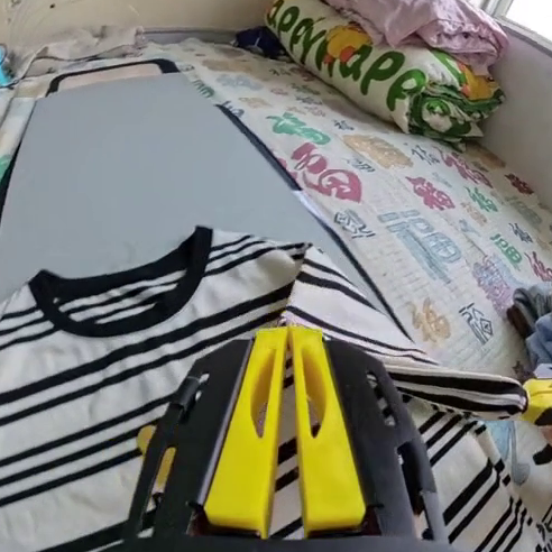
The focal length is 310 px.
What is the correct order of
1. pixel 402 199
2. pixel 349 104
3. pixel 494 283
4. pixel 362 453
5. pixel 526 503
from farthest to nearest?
pixel 349 104
pixel 402 199
pixel 494 283
pixel 526 503
pixel 362 453

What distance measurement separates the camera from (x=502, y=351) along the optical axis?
0.44 m

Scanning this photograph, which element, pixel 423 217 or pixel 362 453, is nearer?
pixel 362 453

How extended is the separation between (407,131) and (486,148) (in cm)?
58.2

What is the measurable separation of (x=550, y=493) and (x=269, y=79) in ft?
4.76

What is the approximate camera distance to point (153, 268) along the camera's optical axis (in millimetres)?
385

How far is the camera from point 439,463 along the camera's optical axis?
0.908ft

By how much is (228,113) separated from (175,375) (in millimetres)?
714

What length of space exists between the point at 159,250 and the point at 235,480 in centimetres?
38.9

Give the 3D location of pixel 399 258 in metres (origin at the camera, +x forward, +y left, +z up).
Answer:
(0.529, -0.217, 0.035)

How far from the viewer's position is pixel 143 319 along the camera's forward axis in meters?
0.33

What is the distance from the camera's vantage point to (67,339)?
0.30 meters

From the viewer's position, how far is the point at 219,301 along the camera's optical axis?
368 mm

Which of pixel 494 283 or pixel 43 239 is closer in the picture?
pixel 43 239

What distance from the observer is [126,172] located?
523mm

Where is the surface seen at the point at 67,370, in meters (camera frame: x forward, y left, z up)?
(0.277, 0.219, -0.091)

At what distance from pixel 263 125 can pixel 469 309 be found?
2.125ft

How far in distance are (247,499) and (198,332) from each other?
290mm

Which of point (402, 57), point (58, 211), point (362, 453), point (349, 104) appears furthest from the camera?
point (349, 104)

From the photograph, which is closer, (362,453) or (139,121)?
(362,453)

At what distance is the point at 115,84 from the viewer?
0.84 m

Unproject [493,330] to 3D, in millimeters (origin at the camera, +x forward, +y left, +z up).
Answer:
(469, -383, -85)

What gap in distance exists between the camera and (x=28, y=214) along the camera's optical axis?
420mm
